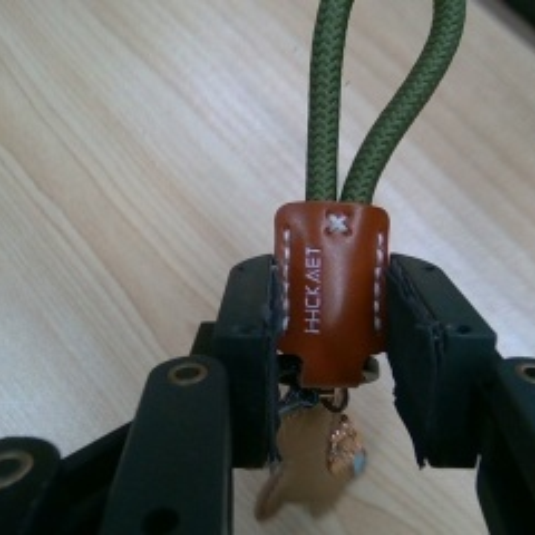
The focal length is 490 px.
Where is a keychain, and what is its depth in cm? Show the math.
Position in the image: (328, 253)
Edge pixels: (276, 241), (387, 265)
Span in the image = √((387 - 276)² + (265 - 241)²) = 114 px
Real span ≈ 2.4 cm
Distance from the camera = focal length · real span / span in the image = 490 · 2.4 / 114 = 10.3 cm
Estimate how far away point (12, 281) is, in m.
0.185
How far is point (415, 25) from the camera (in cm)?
20.1
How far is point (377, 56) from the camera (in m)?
0.199
